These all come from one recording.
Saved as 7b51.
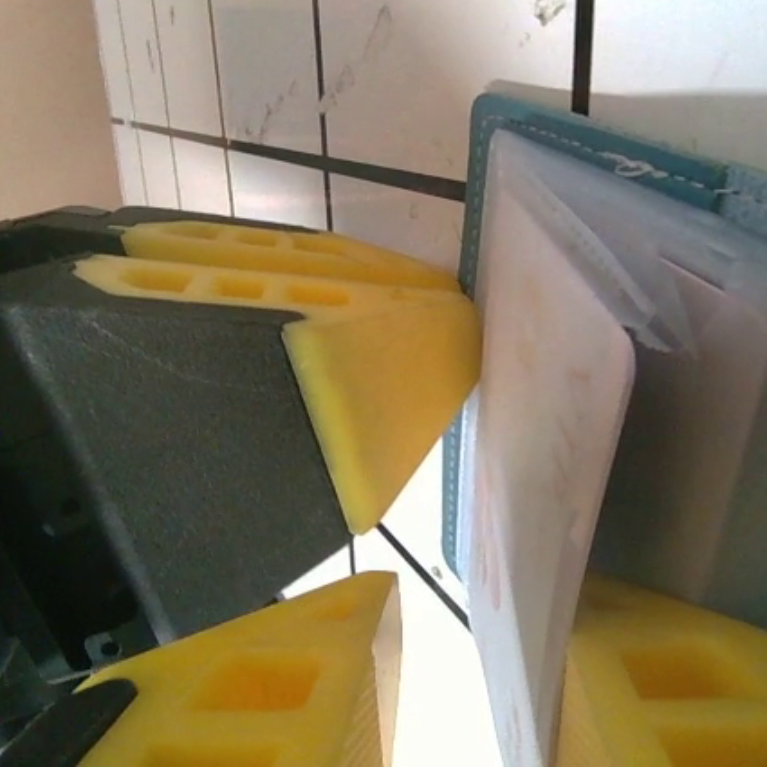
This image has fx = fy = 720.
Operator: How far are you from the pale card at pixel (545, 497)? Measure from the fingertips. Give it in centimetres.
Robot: 2.1 cm
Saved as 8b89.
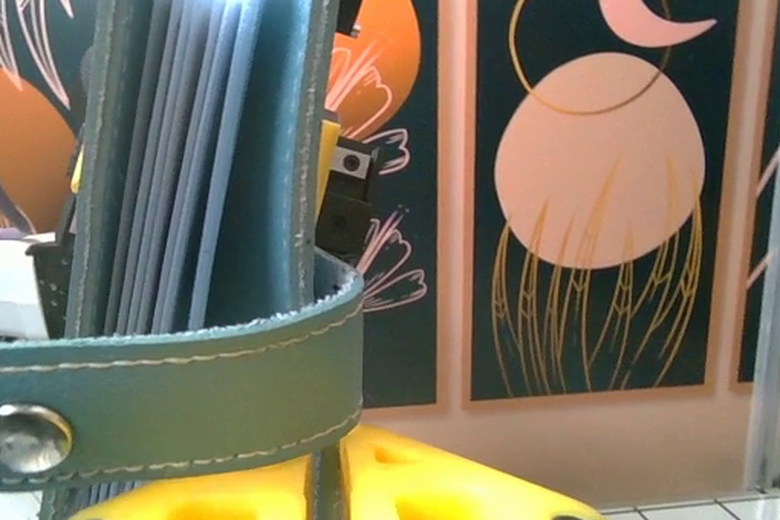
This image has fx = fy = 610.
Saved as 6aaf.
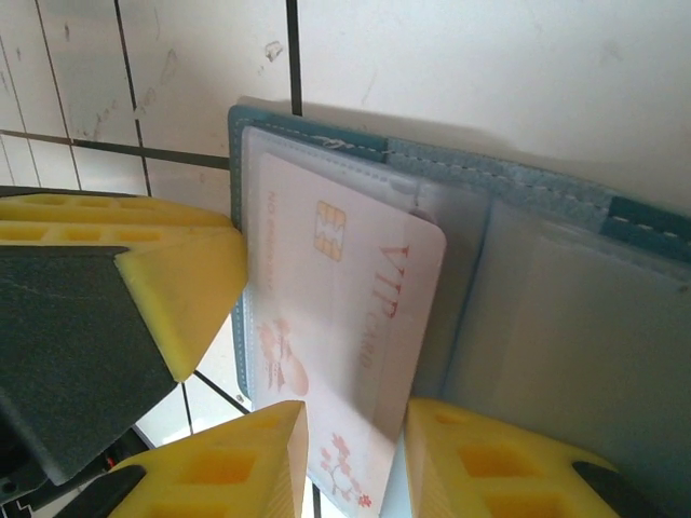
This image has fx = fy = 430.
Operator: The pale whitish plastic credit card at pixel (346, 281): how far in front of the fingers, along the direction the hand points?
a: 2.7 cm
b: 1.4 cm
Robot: b
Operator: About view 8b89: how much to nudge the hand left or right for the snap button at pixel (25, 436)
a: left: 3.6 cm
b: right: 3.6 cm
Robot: a
